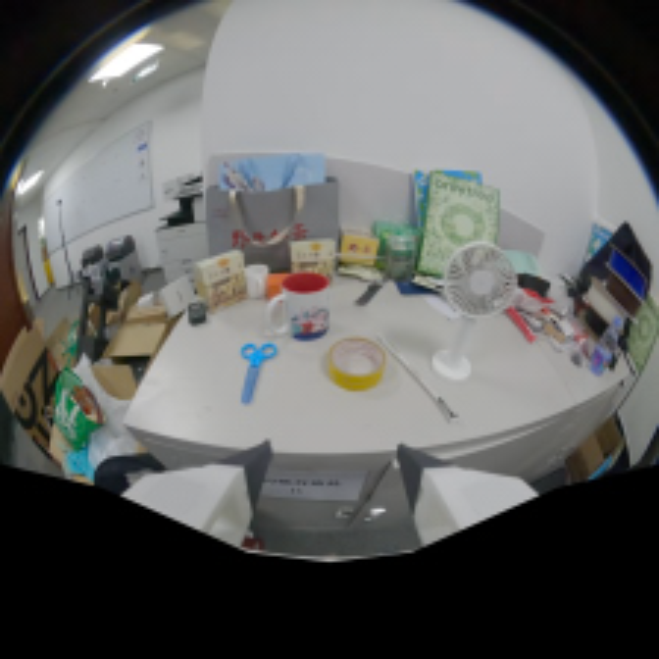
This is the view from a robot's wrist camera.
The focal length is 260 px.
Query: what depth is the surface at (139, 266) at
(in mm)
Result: 2395 mm
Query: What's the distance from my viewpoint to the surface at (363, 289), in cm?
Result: 60.7 cm
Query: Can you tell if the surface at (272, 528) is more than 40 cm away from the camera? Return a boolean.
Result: true
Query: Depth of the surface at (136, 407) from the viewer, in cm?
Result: 30.5 cm
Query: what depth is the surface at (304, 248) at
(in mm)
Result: 540 mm
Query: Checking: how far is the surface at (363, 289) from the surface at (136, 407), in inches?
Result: 21.1 in
